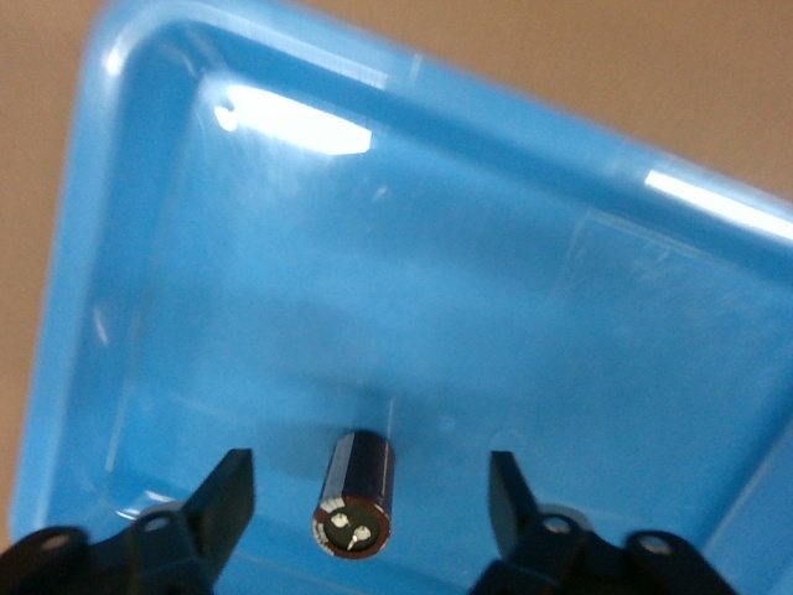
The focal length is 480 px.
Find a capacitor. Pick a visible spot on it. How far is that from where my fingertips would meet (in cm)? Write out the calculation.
Where the fingertips would meet: pixel (370, 484), depth ~ 16.4 cm
Capacitor: pixel (351, 526), depth ~ 17.9 cm
Forward = object depth - fingertip depth = 17.9 - 16.4 = 1.5 cm
Right of the fingertips ~ -0.8 cm
Down from the fingertips ~ 2.2 cm
Distance = sqrt(forward**2 + right**2 + down**2) = sqrt(1.5**2 + (-0.8)**2 + 2.2**2) = 2.8 cm
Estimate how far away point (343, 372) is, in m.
0.21
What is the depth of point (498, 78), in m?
0.18
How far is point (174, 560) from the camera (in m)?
0.09
